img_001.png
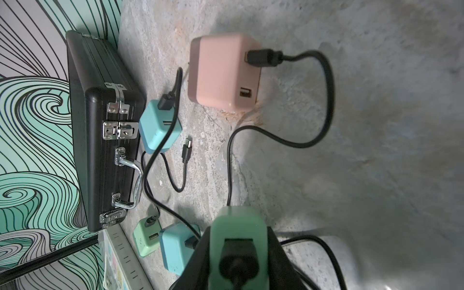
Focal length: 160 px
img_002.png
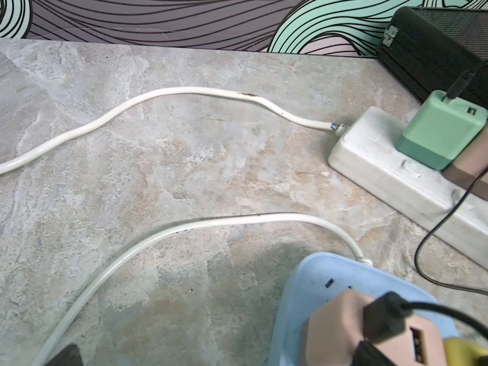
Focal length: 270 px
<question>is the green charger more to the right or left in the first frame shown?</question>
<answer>left</answer>
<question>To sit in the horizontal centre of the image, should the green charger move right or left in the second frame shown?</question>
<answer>left</answer>
